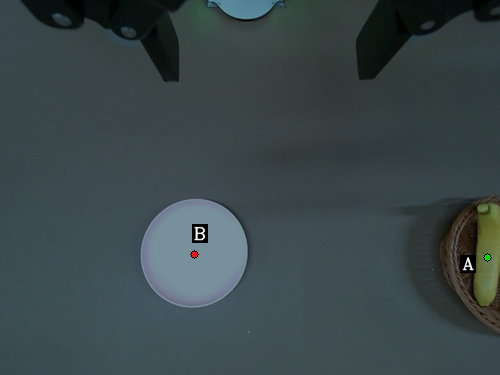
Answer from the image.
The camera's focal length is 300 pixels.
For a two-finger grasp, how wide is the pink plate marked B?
The real width of the pink plate marked B is roughly 199 millimeters.
